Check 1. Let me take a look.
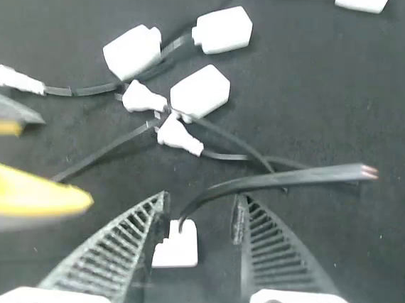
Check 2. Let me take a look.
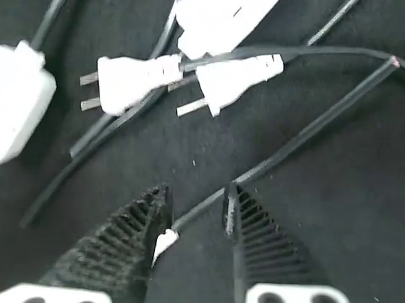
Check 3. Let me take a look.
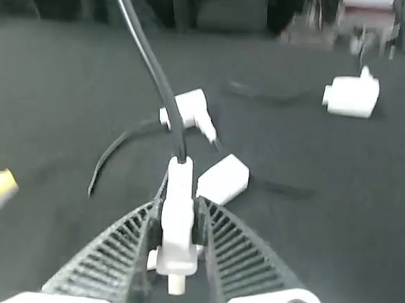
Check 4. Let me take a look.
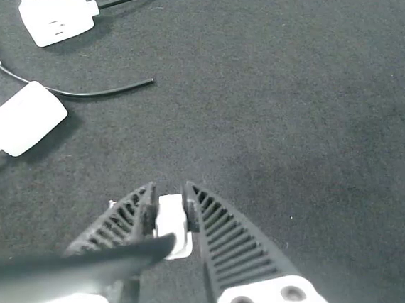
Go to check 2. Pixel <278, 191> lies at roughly 0.17 m from the camera.
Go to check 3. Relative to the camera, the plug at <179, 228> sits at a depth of 0.11 m.
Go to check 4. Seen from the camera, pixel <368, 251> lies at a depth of 0.19 m.
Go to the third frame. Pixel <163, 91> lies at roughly 0.13 m from the camera.
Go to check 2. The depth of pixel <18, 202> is 0.18 m.
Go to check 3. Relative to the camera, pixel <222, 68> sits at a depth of 0.43 m.
